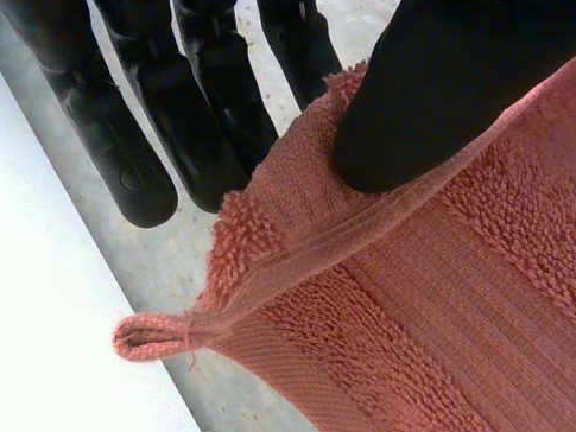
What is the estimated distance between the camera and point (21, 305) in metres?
0.48

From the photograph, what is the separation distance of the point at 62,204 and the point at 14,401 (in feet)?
1.30

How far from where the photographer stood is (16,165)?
2.260ft

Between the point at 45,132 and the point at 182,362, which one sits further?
the point at 45,132

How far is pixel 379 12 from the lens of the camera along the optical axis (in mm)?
677

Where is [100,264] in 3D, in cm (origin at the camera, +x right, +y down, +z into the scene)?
(-28.4, 7.3, 69.4)

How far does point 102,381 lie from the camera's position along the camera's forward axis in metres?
0.51

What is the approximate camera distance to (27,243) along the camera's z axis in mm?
570

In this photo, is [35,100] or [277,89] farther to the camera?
[35,100]

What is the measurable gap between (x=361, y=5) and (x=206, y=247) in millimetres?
424

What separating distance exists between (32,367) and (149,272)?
0.890 feet

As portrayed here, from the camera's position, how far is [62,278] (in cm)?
57.9

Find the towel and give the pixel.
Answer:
[460,321]

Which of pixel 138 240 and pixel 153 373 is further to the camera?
pixel 138 240

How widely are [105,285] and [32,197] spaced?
166 mm

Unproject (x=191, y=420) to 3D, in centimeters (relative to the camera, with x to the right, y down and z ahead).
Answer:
(-12.5, 26.7, 60.0)

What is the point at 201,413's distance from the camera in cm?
61.1

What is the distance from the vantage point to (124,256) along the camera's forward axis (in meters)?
0.72
